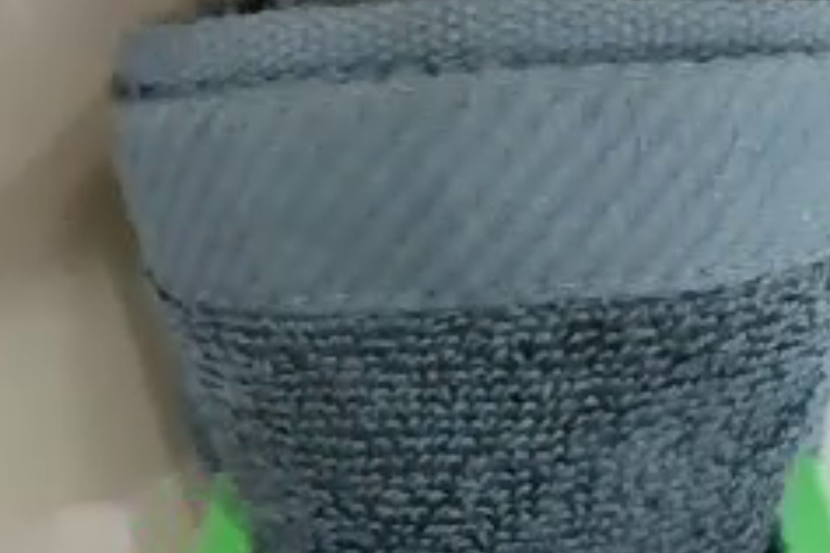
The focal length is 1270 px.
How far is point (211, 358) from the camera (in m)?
0.11
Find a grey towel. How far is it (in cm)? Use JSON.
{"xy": [499, 190], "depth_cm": 10.5}
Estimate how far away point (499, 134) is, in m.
0.10
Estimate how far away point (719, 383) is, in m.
0.11
